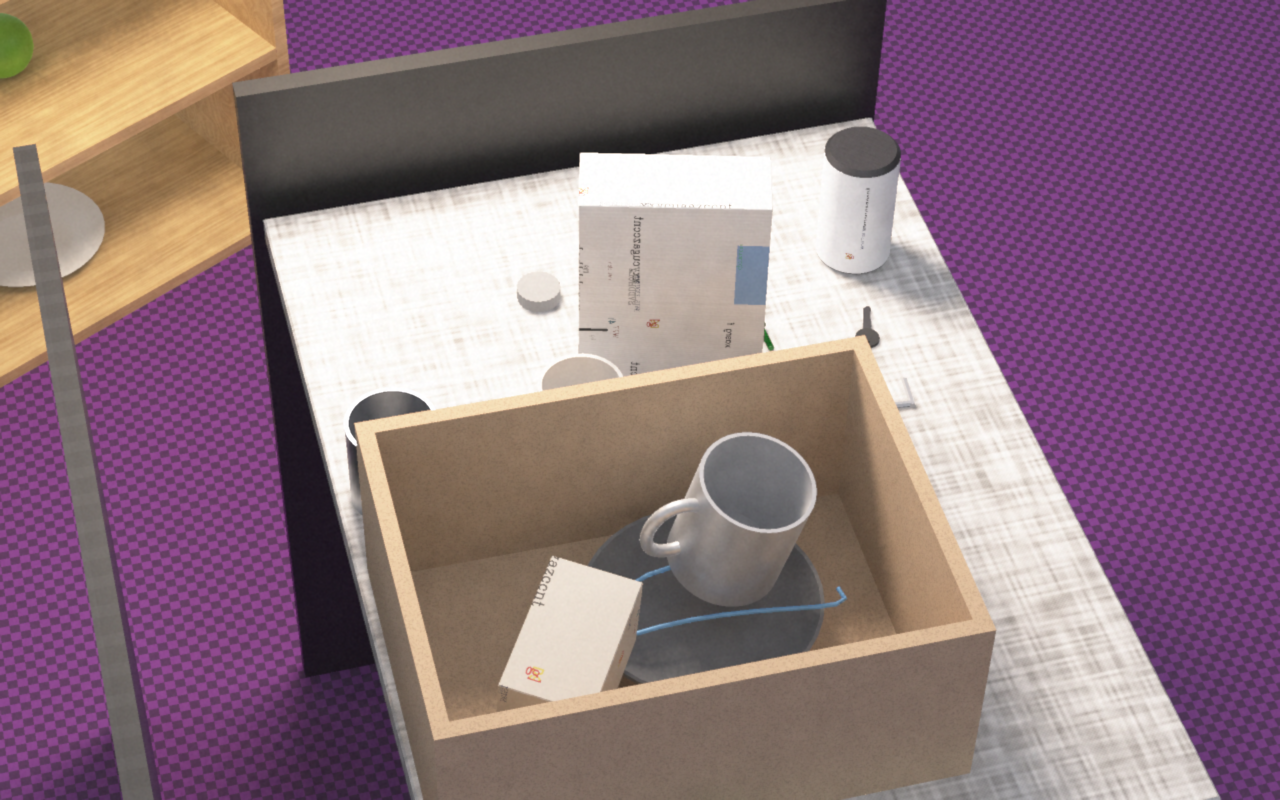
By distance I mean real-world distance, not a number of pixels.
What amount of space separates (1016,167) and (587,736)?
6.026ft

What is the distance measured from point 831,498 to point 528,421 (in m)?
0.292

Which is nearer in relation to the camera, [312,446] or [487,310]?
[487,310]

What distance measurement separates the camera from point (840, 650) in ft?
6.012

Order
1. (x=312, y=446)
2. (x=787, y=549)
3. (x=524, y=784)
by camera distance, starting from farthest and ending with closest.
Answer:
(x=312, y=446) → (x=787, y=549) → (x=524, y=784)

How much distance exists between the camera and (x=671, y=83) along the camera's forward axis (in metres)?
2.416

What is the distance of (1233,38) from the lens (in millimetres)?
3684

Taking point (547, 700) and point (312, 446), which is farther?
point (312, 446)

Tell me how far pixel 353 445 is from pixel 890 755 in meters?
0.489

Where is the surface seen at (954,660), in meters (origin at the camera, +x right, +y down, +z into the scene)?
(0.221, 0.183, 1.861)

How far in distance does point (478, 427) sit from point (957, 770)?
440 mm

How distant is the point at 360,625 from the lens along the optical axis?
2.846 m

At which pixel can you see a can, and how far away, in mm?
(857, 199), 2272 mm

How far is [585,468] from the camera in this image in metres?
2.056

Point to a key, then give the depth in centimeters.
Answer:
(867, 329), 228.8 centimeters

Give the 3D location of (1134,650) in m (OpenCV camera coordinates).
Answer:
(0.384, 0.195, 2.054)

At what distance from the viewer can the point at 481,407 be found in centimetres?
198.7

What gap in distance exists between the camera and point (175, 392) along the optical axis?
317.8cm

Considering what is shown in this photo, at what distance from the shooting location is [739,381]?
79.89 inches
